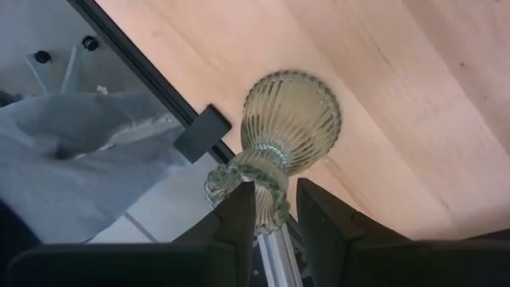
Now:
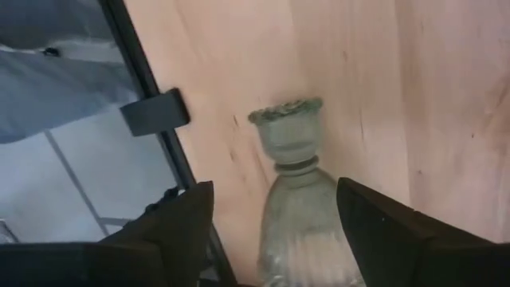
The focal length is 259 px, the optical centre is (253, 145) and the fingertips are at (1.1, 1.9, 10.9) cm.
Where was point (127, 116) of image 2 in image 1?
[180, 149]
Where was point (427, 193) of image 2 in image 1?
[482, 80]
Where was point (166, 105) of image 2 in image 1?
[208, 122]
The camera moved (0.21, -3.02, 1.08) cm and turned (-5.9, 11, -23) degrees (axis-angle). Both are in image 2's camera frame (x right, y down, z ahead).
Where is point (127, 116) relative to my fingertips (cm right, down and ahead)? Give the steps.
Match in image 1: (180, 149)
Lens distortion: small
Corrected for the turn = (180, 149) rotated by (5.9, -11, 23) degrees = (133, 80)
Disparity in y = 80 - 116 = -36 px
Pixels from centre = 80 - 145 = -65 px
Depth = (focal length * move down - pixels from centre * move ahead) / disparity = (259 * (-3.02) - (-65) * 1.08) / (-36) = (-782.18 - (-70.2)) / (-36) = -711.98 / (-36) = 19.8 cm
Right of the camera: about -9.8 cm
Down from the camera: about -2.2 cm
From the fingertips = (right, down, depth) - fingertips = (-9.8, -2.2, 19.8) - (1.1, 1.9, 10.9) = (-10.9, -4.1, 8.9) cm
Between the fingers? no
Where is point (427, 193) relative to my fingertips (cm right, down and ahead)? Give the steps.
Match in image 1: (482, 80)
Lens distortion: small
Corrected for the turn = (482, 80) rotated by (5.9, -11, 23) degrees = (419, 138)
Disparity in y = 138 - 193 = -55 px
Pixels from centre = 138 - 145 = -7 px
Depth = (focal length * move down - pixels from centre * move ahead) / disparity = (259 * (-3.02) - (-7) * 1.08) / (-55) = (-782.18 - (-7.56)) / (-55) = -774.62 / (-55) = 14.1 cm
Right of the camera: about 9.6 cm
Down from the camera: about 2.7 cm
From the fingertips = (right, down, depth) - fingertips = (9.6, 2.7, 14.1) - (1.1, 1.9, 10.9) = (8.5, 0.8, 3.2) cm
Between the fingers? no
